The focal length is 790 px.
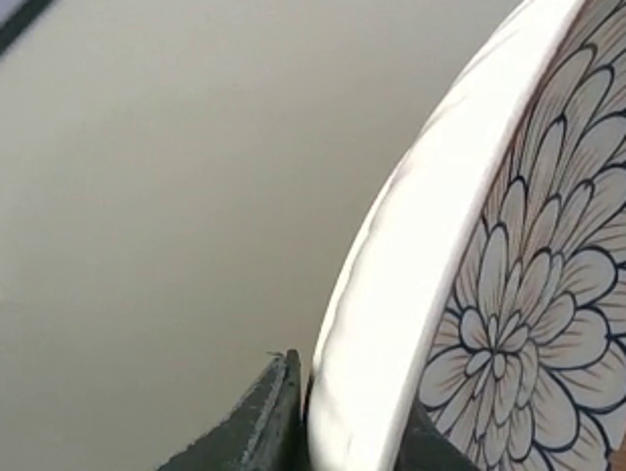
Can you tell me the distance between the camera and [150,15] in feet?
0.53

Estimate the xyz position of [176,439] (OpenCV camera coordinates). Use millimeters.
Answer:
(-30, 45, 174)

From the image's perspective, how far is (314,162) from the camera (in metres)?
0.19

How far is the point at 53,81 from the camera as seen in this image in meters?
0.15

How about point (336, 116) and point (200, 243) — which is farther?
point (336, 116)

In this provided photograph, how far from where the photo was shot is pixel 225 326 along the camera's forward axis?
7.14 inches

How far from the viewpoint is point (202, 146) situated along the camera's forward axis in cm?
17.1

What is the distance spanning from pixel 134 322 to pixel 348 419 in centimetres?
7.5

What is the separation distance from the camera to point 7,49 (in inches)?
5.67

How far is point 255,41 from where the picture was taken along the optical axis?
178 mm

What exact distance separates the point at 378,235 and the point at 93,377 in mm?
73

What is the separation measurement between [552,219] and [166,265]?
10.0cm

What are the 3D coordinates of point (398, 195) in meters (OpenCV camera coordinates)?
(0.012, -0.006, 0.113)

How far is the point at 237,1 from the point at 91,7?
3.3 cm

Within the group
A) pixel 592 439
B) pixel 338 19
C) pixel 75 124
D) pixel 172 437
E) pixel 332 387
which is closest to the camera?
pixel 332 387

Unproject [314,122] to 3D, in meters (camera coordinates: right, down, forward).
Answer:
(0.001, -0.027, 0.191)

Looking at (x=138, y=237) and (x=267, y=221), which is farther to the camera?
(x=267, y=221)

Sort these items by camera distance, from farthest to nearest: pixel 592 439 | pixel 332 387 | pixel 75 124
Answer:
pixel 592 439 → pixel 75 124 → pixel 332 387

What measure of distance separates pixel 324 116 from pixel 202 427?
7.8cm

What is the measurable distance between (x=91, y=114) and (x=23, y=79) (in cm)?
1.3

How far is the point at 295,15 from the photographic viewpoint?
184mm

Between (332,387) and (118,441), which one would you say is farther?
(118,441)

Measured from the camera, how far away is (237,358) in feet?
0.61
